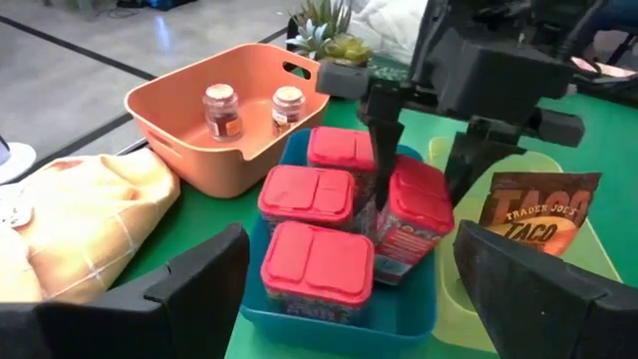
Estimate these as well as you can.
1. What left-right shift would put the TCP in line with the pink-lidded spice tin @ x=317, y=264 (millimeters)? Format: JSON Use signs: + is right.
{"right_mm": -13}
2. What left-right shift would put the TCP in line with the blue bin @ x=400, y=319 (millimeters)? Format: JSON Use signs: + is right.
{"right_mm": 50}
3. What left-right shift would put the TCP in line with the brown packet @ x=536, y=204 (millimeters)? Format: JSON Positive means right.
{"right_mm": 140}
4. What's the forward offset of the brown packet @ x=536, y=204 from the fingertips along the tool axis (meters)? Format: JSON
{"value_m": 0.109}
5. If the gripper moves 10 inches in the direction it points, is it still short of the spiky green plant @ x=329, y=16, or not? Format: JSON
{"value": true}
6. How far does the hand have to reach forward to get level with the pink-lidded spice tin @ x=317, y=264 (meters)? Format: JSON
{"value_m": 0.069}
